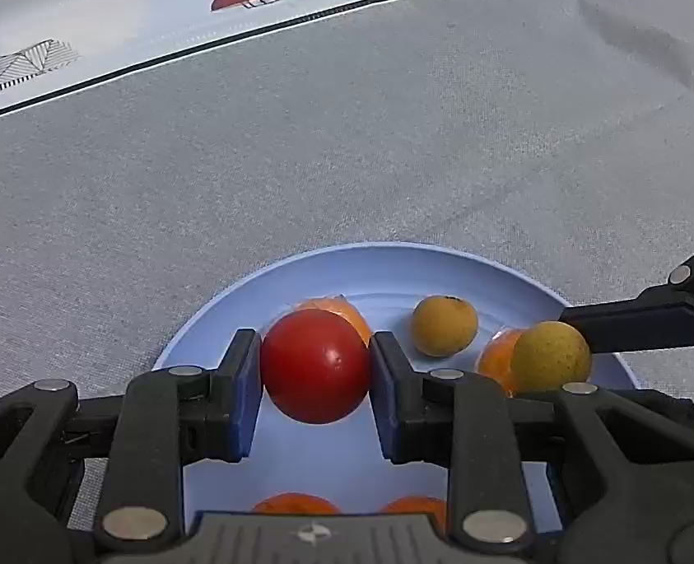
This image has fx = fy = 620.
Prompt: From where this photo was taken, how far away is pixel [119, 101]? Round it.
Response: 0.35 m.

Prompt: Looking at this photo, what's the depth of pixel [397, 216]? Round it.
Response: 0.31 m.

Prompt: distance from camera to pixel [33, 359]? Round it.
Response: 0.24 m.

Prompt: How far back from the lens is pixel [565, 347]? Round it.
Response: 0.18 m.

